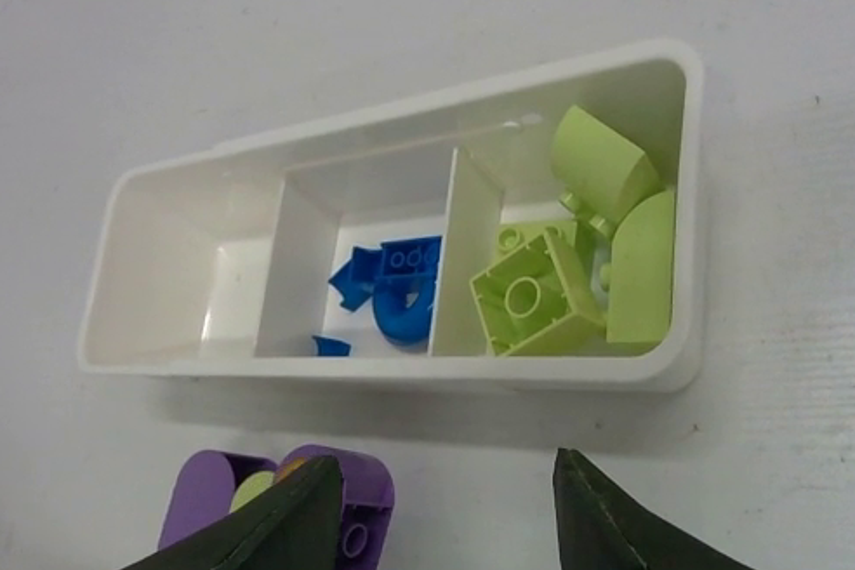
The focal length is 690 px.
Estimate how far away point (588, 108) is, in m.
0.21
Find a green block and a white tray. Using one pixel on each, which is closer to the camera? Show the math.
Green block: at (534, 303), depth: about 21.9 cm
White tray: at (226, 238), depth: about 36.1 cm
Compare the depths: 21.9 < 36.1
Answer: green block
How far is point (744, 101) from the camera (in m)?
0.24
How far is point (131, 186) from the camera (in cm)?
32.2
